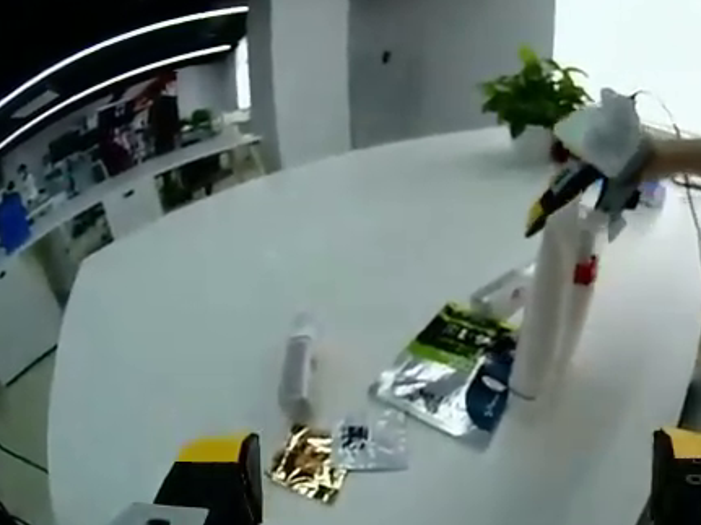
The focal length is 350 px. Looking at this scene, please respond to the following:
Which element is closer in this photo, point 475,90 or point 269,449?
point 269,449

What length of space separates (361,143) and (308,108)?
0.997 metres

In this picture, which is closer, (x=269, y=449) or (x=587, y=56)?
(x=269, y=449)

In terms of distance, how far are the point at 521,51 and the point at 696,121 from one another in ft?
4.854

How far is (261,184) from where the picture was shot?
39.84 inches

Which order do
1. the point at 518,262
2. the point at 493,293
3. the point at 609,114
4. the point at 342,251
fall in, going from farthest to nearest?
the point at 342,251, the point at 518,262, the point at 493,293, the point at 609,114

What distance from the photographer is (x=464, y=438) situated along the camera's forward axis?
242 millimetres

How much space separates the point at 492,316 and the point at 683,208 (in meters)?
0.768

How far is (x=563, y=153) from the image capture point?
0.925 metres

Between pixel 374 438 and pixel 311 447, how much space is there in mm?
55

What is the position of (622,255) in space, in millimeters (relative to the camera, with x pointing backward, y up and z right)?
(-430, 19, 431)

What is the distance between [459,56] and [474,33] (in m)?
0.230

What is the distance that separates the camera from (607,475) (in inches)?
6.76

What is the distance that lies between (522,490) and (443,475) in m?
0.062

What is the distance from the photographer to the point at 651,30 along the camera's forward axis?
43.98 inches

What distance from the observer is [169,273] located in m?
0.596

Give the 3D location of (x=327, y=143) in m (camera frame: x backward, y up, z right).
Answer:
(-2.851, 1.008, -0.234)

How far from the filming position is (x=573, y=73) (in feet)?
2.810

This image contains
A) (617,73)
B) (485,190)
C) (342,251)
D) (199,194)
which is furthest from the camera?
(199,194)

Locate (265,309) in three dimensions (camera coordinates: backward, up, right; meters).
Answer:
(-0.446, -0.059, -0.114)

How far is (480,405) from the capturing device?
0.261m

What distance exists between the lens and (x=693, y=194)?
2.203 ft

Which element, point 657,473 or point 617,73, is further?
point 617,73
